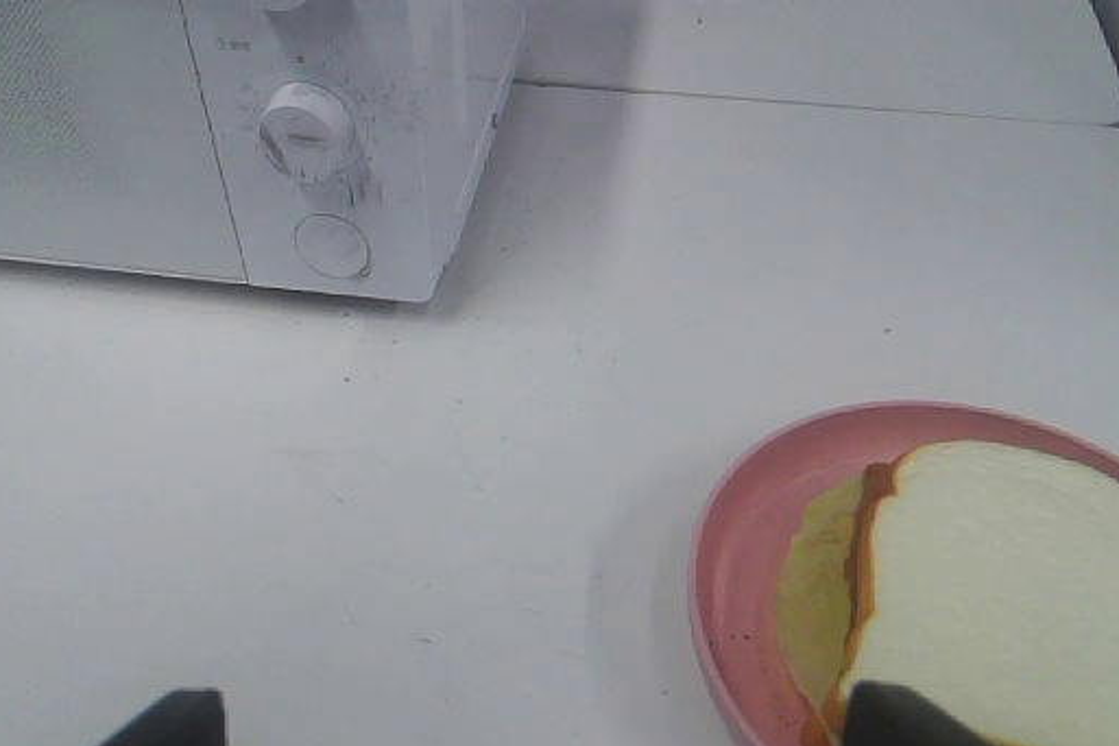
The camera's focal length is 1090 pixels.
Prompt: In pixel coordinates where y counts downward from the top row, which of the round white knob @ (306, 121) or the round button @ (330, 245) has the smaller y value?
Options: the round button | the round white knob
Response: the round white knob

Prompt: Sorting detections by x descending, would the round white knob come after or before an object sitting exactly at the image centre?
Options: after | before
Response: after

